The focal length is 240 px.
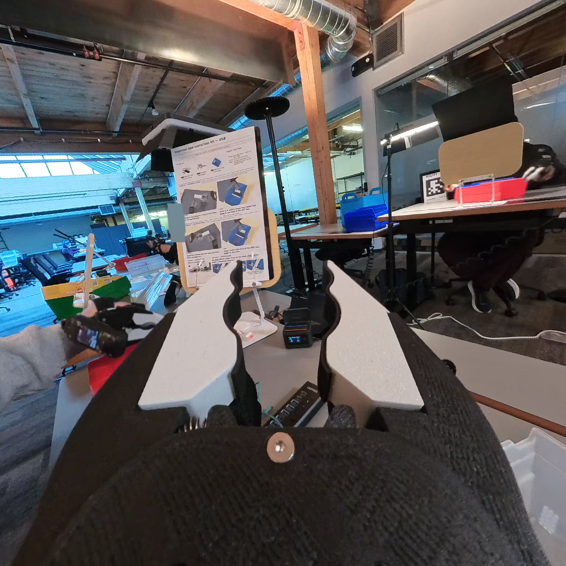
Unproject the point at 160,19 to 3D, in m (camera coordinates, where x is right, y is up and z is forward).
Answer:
(-0.954, 2.050, 1.850)

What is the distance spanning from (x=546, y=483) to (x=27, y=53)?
5.360 meters

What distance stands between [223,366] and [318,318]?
0.732m

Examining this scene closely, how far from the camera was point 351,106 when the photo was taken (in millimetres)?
3777

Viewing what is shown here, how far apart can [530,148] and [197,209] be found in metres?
2.150

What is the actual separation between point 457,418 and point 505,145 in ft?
5.360

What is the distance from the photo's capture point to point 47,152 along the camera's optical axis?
452.2 centimetres

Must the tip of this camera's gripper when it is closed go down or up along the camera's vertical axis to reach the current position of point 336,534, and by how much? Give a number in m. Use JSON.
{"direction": "down", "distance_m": 0.055}

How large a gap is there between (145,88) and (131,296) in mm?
4848

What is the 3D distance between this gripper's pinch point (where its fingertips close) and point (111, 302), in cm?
50.1

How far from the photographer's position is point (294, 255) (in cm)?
263.2

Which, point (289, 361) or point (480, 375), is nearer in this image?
point (480, 375)

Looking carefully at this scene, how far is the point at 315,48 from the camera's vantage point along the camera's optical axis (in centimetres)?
261.7

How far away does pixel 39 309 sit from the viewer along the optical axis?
4.492 meters

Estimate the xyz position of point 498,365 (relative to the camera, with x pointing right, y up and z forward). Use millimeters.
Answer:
(418, -159, 461)

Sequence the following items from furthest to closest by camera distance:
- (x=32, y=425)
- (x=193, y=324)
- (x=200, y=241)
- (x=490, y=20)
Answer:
(x=490, y=20) → (x=32, y=425) → (x=200, y=241) → (x=193, y=324)

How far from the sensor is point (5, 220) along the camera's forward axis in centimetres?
486.0

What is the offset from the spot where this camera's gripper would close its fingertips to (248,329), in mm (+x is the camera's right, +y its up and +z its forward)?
(-110, -164, 612)

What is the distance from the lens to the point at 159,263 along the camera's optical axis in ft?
6.352

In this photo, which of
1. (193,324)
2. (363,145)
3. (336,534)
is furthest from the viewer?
(363,145)

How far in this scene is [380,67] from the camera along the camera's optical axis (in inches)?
127.76

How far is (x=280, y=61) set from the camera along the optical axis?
8.627ft

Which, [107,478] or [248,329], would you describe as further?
[248,329]

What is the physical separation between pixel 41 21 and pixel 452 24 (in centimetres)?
378.9

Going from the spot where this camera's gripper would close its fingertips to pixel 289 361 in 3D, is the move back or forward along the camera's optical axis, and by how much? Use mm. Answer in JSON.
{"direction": "forward", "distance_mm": 433}

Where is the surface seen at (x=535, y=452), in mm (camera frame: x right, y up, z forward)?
(251, -169, 236)

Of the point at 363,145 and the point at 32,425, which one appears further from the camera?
the point at 363,145
